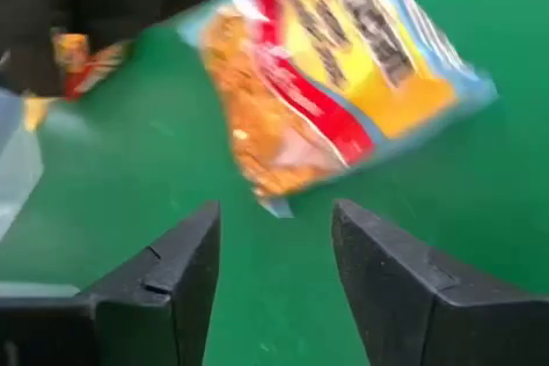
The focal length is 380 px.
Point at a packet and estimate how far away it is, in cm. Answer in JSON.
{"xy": [345, 77], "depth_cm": 16.6}
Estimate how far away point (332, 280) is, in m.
0.181
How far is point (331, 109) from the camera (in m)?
0.169
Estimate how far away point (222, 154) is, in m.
0.251
